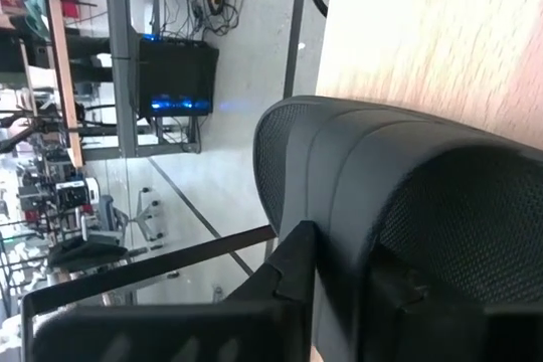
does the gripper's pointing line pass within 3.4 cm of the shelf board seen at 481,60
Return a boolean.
false
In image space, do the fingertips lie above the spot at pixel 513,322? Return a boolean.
True.
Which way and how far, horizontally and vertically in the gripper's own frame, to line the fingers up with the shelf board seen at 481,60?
Shift 4.7 cm to the right and 5.7 cm up.
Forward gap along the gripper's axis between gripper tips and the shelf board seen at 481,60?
1.4 cm in the pointing direction.
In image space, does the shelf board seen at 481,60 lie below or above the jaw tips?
The shelf board seen at 481,60 appears above the jaw tips in the image.
